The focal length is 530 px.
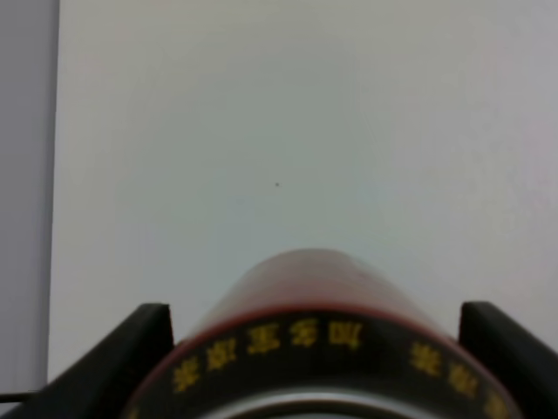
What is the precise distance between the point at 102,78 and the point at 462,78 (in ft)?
0.577

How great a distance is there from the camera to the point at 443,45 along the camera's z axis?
7.63 inches

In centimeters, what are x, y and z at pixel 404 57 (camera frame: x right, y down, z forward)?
(4.7, -5.5, 19.8)

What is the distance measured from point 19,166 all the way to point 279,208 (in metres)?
0.143

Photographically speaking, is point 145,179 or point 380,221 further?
point 145,179

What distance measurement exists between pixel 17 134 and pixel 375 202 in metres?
0.189

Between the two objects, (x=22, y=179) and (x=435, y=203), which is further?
(x=22, y=179)

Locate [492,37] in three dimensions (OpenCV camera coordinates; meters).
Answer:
(0.076, -0.060, 0.190)

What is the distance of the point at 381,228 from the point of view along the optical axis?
190mm

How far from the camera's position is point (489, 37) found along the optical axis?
0.624 feet

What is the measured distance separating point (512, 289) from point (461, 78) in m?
0.075

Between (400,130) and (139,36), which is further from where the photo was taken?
(139,36)

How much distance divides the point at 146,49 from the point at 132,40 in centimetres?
1.2

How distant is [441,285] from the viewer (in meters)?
0.181

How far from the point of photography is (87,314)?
23.5cm

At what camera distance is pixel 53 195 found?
268 millimetres

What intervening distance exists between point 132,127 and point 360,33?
4.49 inches

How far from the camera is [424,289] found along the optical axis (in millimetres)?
183

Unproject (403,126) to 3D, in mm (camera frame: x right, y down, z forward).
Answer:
(46, -29, 194)

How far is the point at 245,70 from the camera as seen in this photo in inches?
9.06

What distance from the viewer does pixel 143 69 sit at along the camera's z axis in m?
0.259
